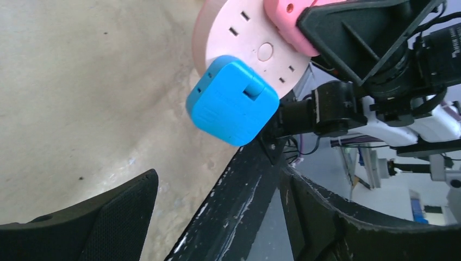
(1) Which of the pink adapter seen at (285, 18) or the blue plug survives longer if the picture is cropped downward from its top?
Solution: the blue plug
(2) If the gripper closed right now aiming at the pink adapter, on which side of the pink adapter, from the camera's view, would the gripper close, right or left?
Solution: left
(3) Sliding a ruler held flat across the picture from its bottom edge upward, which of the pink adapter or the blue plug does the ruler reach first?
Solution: the blue plug
